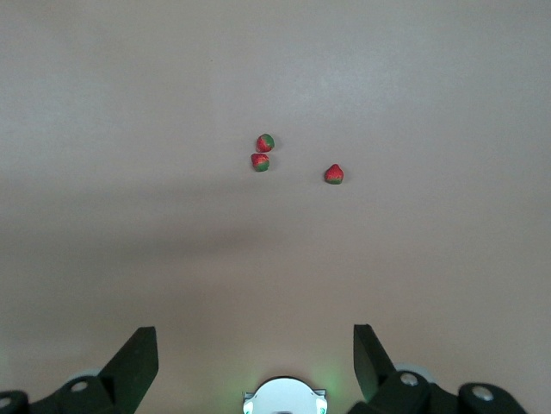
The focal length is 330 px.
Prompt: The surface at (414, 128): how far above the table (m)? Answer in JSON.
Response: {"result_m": 0.000}

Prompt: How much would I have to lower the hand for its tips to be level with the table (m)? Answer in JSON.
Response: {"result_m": 0.486}

